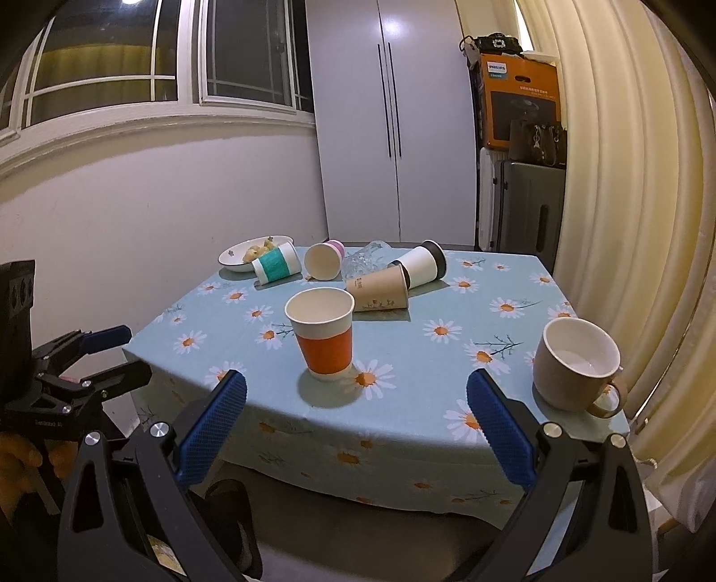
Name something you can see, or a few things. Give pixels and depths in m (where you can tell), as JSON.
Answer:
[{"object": "beige mug", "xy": [574, 363]}, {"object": "orange paper cup", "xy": [323, 332], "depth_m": 0.268}]

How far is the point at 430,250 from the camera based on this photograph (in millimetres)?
467

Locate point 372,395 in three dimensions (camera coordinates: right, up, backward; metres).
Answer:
(0.020, -0.107, -0.286)

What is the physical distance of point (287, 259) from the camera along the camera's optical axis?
543mm

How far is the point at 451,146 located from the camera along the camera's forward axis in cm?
139.2

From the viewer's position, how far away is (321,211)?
6.041 ft

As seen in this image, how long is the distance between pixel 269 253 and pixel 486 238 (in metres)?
1.324

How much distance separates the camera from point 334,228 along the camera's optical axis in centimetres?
189.0

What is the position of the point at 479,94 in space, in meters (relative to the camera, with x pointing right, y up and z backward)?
(0.694, 1.125, -1.092)

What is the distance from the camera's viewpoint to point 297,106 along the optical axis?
1378 mm

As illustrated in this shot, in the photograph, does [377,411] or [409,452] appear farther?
[377,411]

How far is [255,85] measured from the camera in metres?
1.029

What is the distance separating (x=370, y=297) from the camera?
0.403 m

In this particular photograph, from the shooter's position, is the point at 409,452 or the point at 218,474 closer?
the point at 409,452

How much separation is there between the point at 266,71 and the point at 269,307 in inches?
56.04

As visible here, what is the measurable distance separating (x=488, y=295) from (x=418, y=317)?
0.145 meters

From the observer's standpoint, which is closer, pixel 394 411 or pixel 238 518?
pixel 394 411

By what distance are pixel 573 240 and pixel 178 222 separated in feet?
5.199
